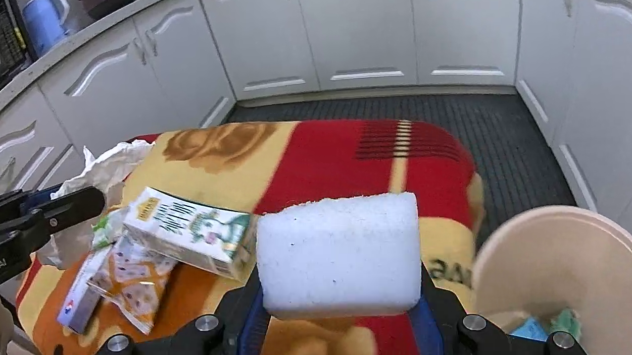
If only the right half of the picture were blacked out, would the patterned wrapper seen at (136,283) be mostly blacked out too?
no
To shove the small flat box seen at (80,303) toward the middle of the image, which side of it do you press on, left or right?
left
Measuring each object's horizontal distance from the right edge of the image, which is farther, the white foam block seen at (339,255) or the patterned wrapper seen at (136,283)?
the patterned wrapper
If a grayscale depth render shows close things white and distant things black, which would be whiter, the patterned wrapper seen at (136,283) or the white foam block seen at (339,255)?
the white foam block
